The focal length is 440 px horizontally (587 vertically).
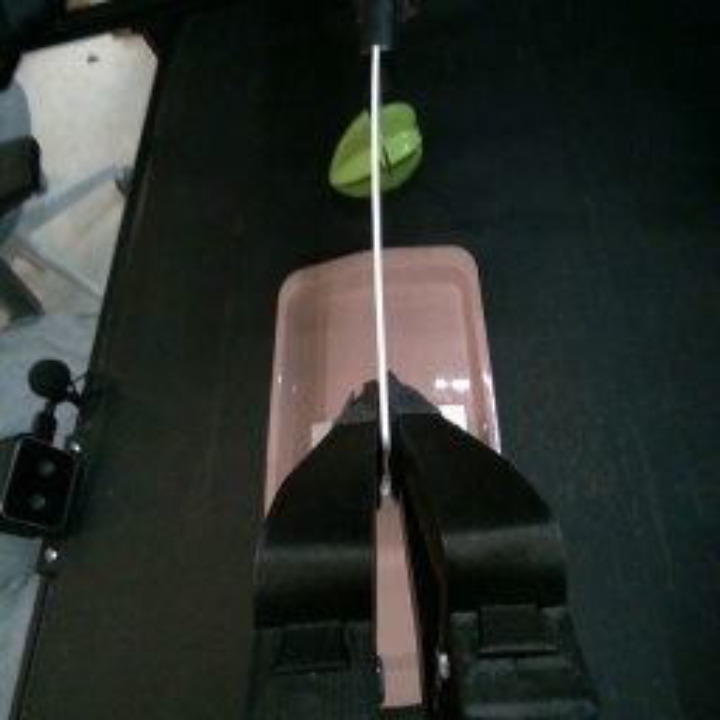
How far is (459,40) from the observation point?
18.19 inches

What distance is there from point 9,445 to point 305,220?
0.835 ft

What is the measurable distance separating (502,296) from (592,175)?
123 mm

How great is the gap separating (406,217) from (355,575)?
1.093ft

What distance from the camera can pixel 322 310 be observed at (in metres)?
0.352

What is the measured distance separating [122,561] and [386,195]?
0.299 meters

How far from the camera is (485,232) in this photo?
0.363 metres

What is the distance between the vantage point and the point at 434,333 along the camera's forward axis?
328 mm

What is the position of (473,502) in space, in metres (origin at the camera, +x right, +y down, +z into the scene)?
(0.020, 0.019, 0.079)

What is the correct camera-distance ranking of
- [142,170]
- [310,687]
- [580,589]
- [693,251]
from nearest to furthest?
1. [310,687]
2. [580,589]
3. [693,251]
4. [142,170]

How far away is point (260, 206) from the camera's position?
0.412 metres

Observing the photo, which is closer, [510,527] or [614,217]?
[510,527]

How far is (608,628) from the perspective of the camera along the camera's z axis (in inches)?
9.65

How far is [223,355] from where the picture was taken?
35.6 centimetres

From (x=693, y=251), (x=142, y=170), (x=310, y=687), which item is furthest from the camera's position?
(x=142, y=170)

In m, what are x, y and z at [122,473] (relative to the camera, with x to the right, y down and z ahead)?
(-0.181, 0.066, 0.330)

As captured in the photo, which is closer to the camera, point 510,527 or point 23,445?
point 510,527

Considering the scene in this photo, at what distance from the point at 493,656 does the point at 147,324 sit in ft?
1.243

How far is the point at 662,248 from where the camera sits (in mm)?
334

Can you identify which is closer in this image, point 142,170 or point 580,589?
point 580,589

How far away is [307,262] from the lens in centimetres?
37.8

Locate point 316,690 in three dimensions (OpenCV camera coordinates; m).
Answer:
(-0.007, 0.037, 0.065)

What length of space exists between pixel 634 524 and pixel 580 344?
0.096 meters
